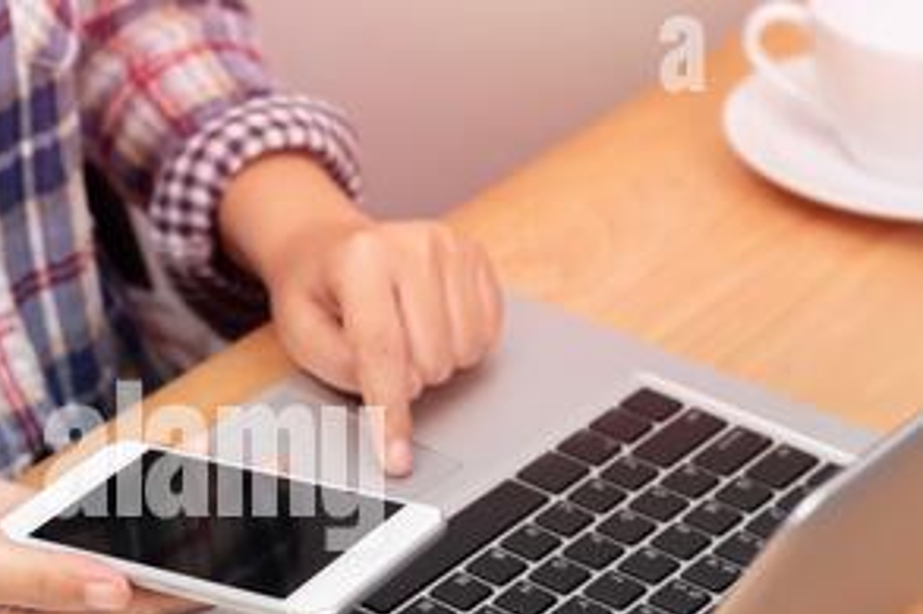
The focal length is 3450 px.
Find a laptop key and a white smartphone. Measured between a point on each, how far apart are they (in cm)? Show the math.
Laptop key: at (458, 543), depth ~ 136.2 cm
White smartphone: at (228, 533), depth ~ 129.1 cm
Gap in the image plane ~ 9.1 cm
Depth gap = 136.2 - 129.1 = 7.1 cm
Distance = sqrt(gap in the image plane**2 + depth gap**2) = sqrt(9.1**2 + 7.1**2) = 11.5 cm
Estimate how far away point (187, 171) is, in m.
1.669
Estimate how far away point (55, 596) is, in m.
1.277
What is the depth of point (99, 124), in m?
1.746
